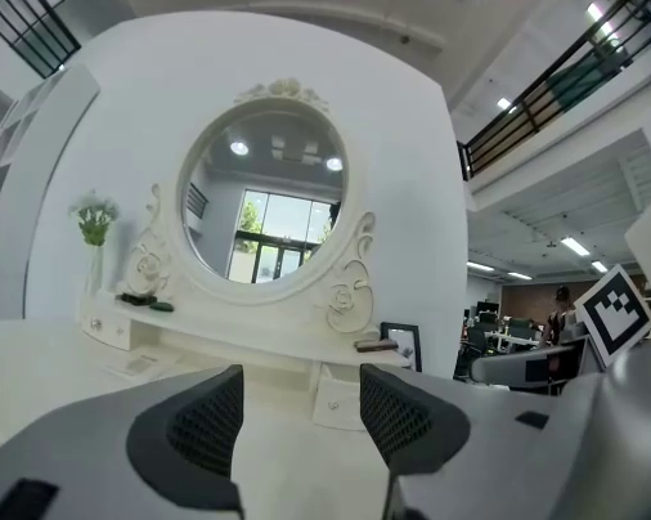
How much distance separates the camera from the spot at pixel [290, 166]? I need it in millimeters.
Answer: 523 millimeters, roughly.
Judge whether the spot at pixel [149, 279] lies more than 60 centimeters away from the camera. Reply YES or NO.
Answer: NO
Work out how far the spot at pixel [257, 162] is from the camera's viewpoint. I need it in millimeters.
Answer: Estimated at 513 millimeters.
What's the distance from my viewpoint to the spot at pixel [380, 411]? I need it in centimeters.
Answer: I'd say 7.1 centimeters.
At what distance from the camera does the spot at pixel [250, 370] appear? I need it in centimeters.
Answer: Somewhere near 35.7 centimeters.
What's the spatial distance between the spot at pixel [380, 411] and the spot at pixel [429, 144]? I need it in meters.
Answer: Just about 0.835 meters.
